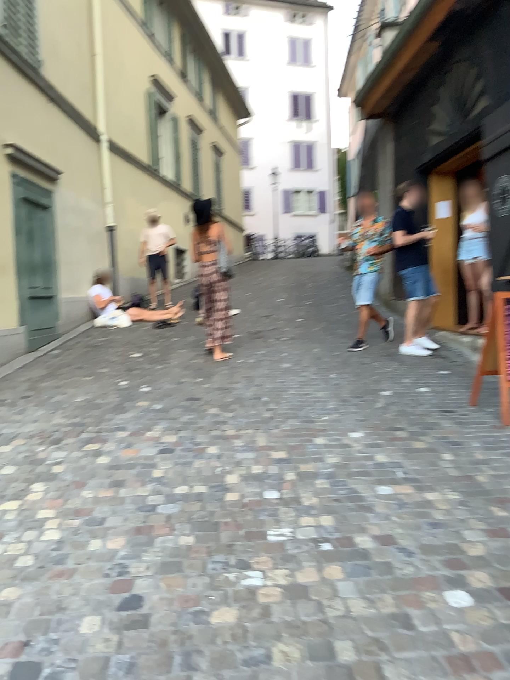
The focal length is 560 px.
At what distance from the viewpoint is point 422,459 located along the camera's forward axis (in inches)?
130

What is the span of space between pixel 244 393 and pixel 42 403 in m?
1.62

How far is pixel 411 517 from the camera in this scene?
266 cm

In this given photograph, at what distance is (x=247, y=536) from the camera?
8.29 ft

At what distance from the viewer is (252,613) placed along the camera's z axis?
2035 millimetres

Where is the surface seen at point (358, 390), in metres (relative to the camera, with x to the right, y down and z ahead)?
(0.89, 0.49, 4.79)

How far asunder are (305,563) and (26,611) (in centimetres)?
108

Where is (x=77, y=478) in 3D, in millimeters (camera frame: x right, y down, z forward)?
(-974, 802, 3111)

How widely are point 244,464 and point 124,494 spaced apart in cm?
72

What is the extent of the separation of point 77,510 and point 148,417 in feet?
4.58

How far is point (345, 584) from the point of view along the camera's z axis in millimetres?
2186

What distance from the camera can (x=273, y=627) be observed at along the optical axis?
1.97 m

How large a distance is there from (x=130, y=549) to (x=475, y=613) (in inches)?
54.7

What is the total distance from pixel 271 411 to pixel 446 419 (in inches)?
49.8

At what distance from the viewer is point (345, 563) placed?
2.32 meters

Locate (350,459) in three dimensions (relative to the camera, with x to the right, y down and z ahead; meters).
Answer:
(0.57, 0.75, 3.34)

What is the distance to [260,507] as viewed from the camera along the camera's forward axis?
279 cm

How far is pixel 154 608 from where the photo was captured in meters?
2.07
